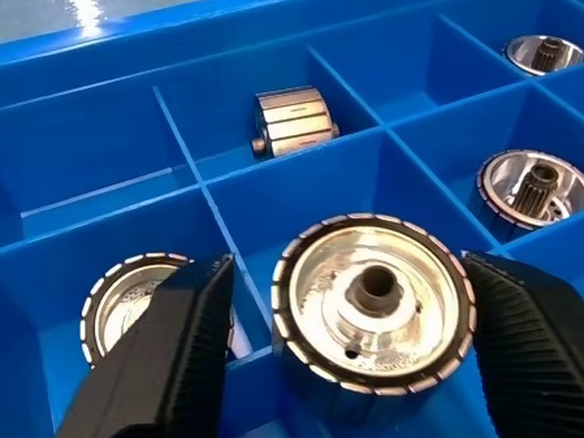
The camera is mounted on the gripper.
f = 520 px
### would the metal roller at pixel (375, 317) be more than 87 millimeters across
no

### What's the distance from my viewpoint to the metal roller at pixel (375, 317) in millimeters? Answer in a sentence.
The camera sees the metal roller at pixel (375, 317) at a depth of 90 millimeters.

